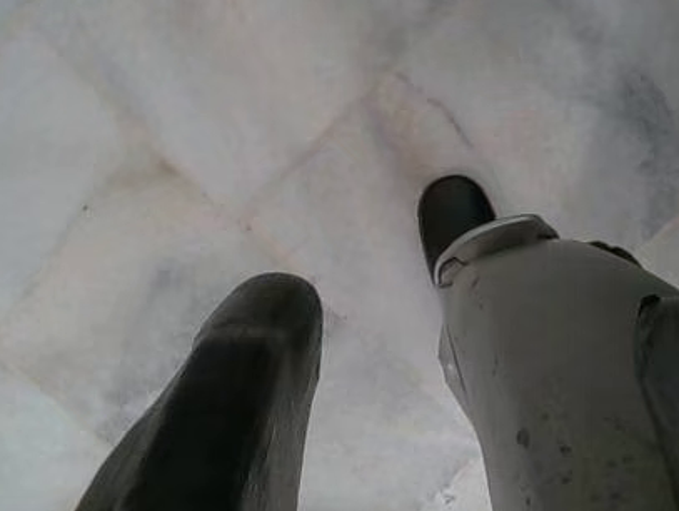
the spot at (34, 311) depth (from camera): 0.679 m
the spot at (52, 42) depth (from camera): 0.642 m
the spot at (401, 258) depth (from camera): 0.633 m
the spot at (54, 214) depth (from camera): 0.664 m
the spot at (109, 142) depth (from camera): 0.648 m
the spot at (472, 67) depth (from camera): 0.604 m
